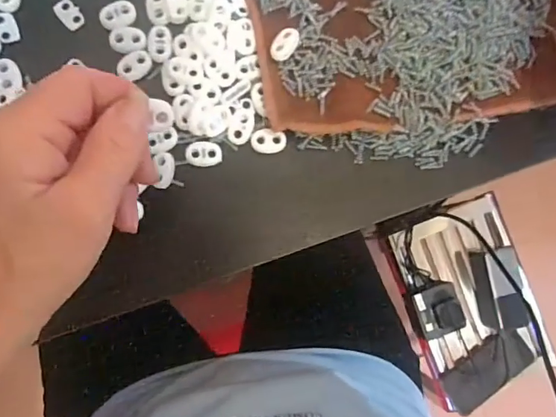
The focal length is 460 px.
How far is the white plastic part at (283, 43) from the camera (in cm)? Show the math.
Edge pixels: (296, 29), (273, 60)
True span: about 2.4 cm
Apparent span = sqrt((296 - 273)^2 + (60 - 29)^2) = 39 px
Distance from the camera = focal length * true span / apparent span = 460 * 2.4 / 39 = 28.3 cm
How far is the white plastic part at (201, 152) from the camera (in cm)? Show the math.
Edge pixels: (184, 154), (222, 154)
True span: about 2.4 cm
Apparent span = 222 - 184 = 38 px
Distance from the camera = focal length * true span / apparent span = 460 * 2.4 / 38 = 29.1 cm
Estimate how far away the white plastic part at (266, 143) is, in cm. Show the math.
Edge pixels: (250, 140), (287, 140)
True span: about 2.4 cm
Apparent span = 287 - 250 = 37 px
Distance from the camera = focal length * true span / apparent span = 460 * 2.4 / 37 = 29.8 cm
